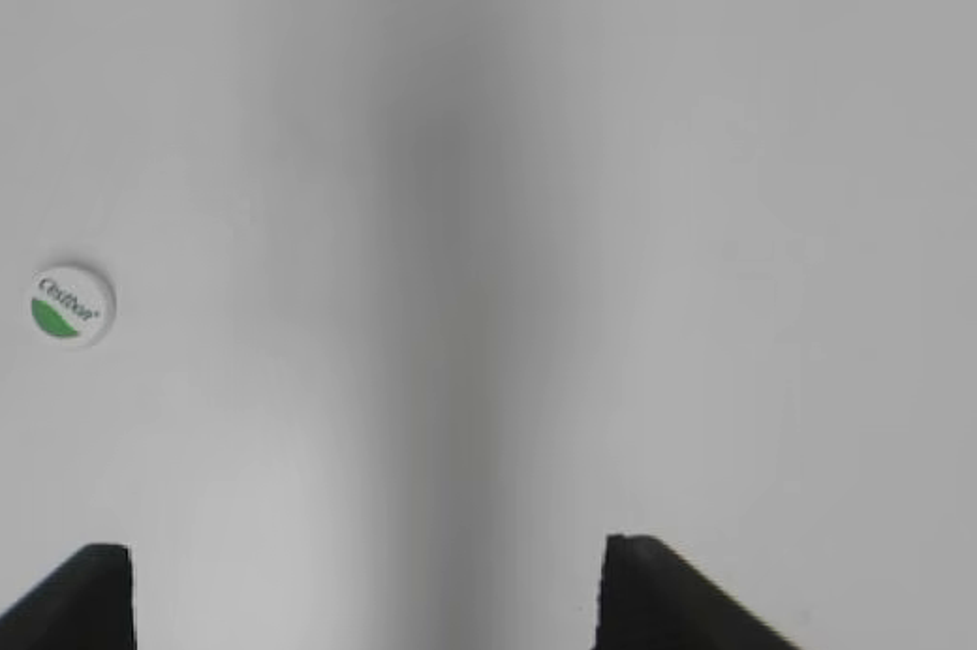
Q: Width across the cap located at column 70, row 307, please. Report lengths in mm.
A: 30 millimetres
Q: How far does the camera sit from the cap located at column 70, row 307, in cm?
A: 34.9 centimetres
